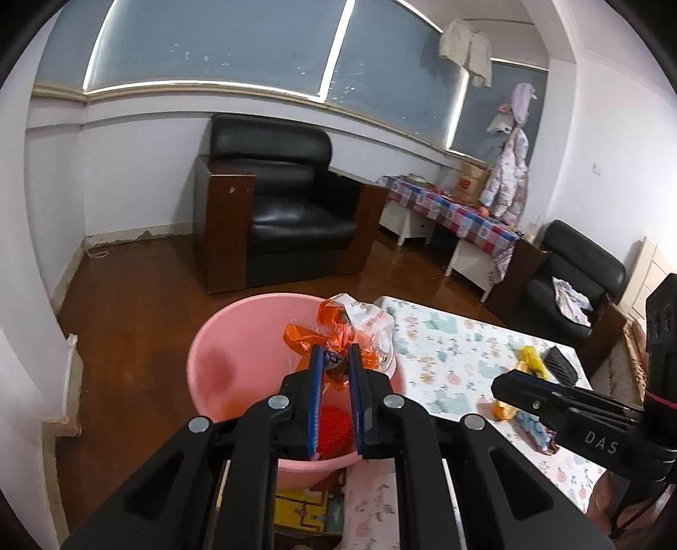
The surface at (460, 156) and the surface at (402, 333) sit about 2.7 m from each other.
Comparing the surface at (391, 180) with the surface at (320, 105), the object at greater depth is the surface at (391, 180).
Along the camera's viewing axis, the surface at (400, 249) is 2.1 m out.
